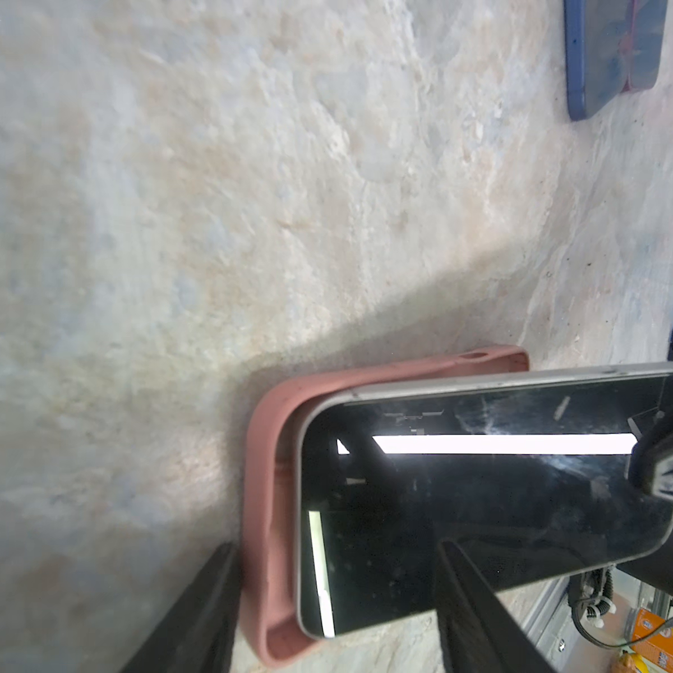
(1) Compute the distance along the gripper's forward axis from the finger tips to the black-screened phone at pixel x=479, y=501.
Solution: 2.1 centimetres
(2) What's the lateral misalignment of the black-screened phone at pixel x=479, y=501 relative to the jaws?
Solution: 4.4 centimetres right
